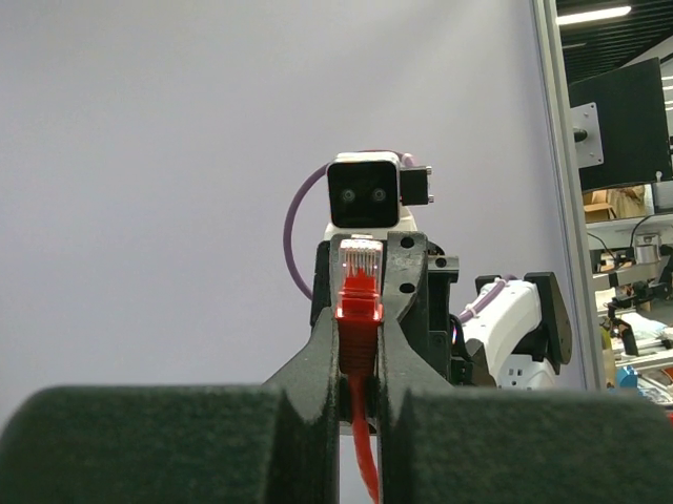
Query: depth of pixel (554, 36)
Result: Maybe 0.695 meters.
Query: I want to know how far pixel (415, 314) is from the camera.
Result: Somewhere near 0.215 meters.
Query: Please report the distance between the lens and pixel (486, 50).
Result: Roughly 0.716 meters.
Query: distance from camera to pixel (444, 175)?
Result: Around 0.731 meters.
